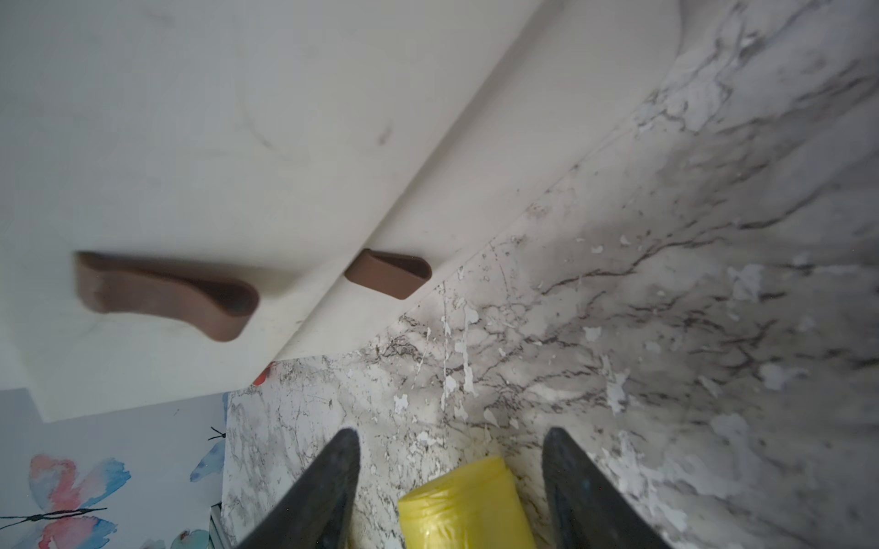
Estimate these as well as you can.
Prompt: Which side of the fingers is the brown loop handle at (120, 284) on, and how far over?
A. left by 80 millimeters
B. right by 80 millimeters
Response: A.

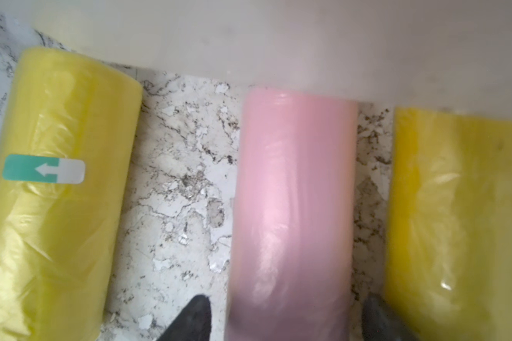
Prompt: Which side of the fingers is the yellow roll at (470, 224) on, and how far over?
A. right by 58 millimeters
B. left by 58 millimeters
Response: A.

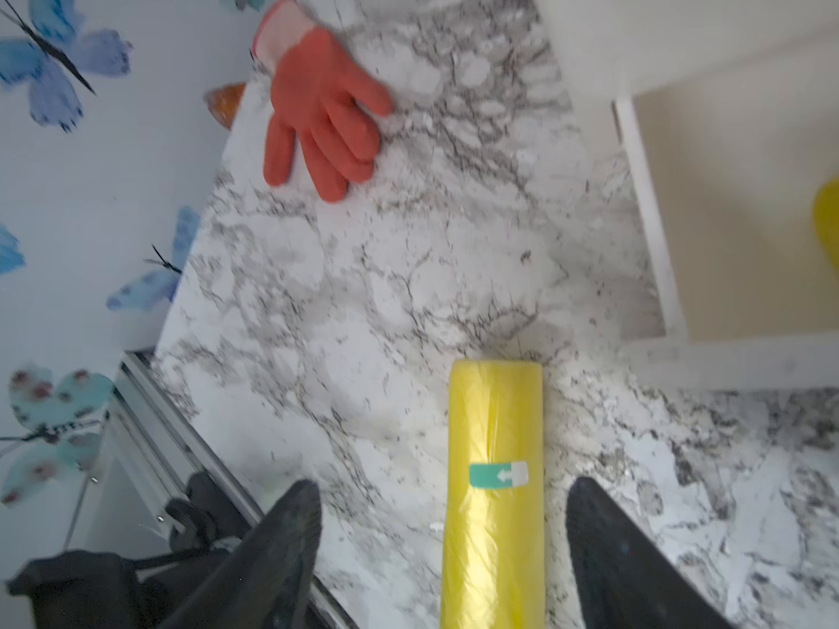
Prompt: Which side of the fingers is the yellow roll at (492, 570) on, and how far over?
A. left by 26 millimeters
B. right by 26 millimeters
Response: B.

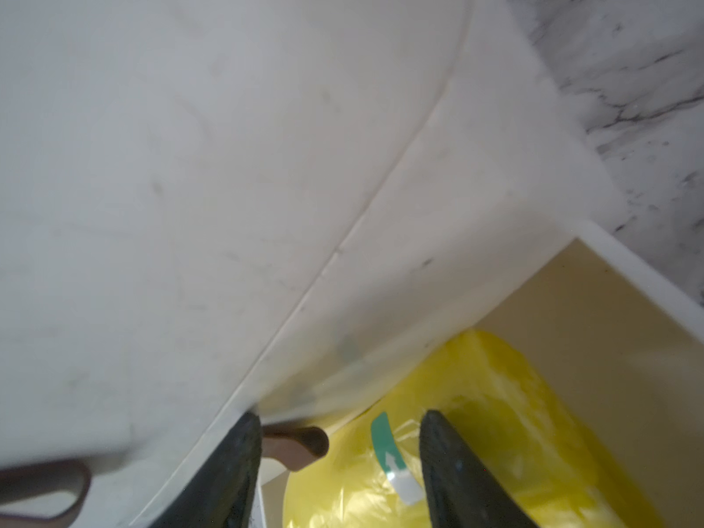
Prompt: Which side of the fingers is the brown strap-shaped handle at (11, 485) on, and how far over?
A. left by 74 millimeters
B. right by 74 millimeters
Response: A.

